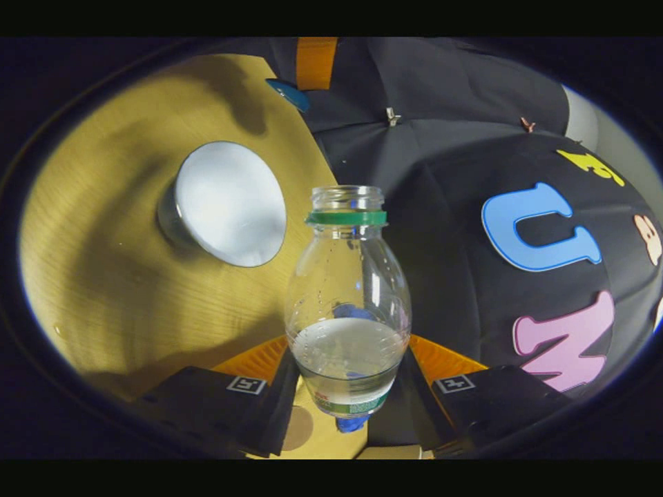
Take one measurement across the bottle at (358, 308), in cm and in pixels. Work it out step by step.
True span ≈ 5.9 cm
Endpoints: (285, 308), (410, 308)
Span in the image = 410 - 285 = 125 px
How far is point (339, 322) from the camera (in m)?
0.09
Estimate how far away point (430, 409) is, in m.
0.07
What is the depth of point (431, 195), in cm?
61.4
